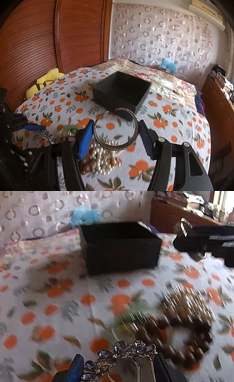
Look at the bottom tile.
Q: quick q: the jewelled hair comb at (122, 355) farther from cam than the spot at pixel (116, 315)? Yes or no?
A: No
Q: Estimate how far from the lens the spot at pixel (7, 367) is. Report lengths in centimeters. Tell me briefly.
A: In camera coordinates, the spot at pixel (7, 367) has a depth of 12.4 cm.
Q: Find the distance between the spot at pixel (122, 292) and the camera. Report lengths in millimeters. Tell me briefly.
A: The estimated depth of the spot at pixel (122, 292) from the camera is 226 mm.
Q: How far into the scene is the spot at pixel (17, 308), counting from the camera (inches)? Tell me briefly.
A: The spot at pixel (17, 308) appears at a camera distance of 7.8 in.
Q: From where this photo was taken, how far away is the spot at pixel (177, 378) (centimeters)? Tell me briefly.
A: From the lens, the spot at pixel (177, 378) is about 7.4 cm away.
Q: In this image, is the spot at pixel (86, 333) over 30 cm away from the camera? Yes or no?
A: No
